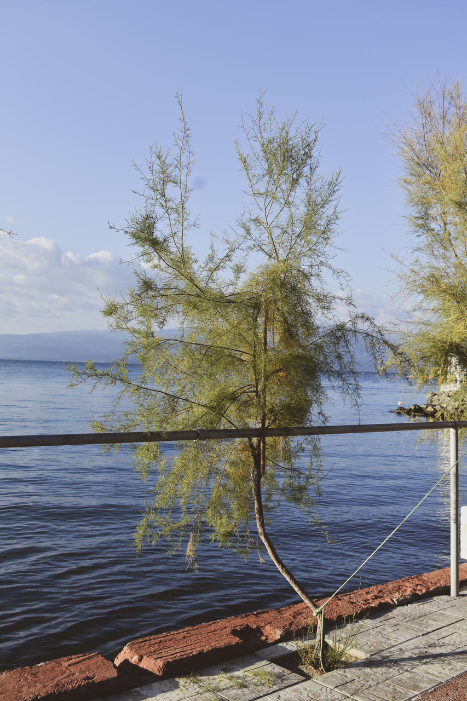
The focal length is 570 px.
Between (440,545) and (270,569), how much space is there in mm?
3565

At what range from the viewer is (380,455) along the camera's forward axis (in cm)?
2162

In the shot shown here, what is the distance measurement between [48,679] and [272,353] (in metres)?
2.00

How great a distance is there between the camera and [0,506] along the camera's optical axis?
12.0 m

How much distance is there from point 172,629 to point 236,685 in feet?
13.7

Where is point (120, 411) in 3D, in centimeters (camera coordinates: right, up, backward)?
(-71, -38, -356)

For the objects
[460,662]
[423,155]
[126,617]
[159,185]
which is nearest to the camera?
[460,662]

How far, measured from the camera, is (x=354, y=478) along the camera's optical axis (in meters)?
16.7

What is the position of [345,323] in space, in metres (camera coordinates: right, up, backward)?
(0.71, 0.17, -3.62)

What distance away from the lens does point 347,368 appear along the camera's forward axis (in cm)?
359

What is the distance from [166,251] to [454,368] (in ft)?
18.9

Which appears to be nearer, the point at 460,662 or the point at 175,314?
the point at 460,662

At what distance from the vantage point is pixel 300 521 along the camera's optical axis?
11266 millimetres

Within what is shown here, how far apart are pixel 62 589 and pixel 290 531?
172 inches

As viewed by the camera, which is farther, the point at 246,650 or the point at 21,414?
the point at 21,414

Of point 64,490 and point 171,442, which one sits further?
point 64,490

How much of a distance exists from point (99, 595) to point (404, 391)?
17.0ft

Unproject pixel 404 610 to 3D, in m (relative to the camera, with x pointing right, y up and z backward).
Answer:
(1.10, -1.67, -3.67)

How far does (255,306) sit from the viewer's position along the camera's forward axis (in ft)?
11.0

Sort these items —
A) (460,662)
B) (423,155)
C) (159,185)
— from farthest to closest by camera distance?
(423,155) → (159,185) → (460,662)

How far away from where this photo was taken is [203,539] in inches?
392

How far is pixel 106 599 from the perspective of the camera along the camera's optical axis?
7223mm

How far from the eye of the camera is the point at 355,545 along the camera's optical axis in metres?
9.95
